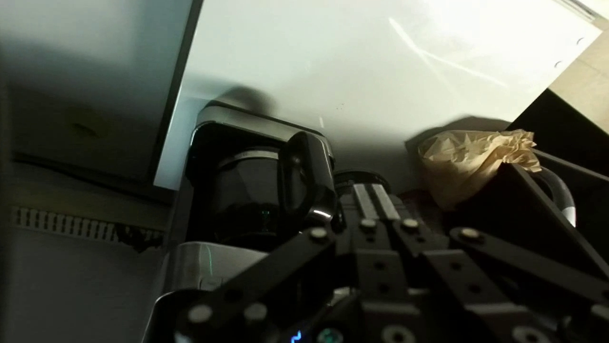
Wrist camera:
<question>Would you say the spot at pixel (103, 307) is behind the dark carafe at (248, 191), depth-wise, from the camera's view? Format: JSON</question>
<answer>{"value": true}</answer>
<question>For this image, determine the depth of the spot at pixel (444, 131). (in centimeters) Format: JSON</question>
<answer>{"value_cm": 54.9}</answer>
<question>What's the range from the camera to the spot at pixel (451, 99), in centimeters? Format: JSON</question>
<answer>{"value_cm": 52.8}</answer>
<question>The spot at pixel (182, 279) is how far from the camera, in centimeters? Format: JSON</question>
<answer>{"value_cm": 29.1}</answer>
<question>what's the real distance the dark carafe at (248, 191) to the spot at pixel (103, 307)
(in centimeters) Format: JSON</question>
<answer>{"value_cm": 38.4}</answer>
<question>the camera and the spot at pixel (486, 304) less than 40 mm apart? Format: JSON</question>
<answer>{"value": false}</answer>
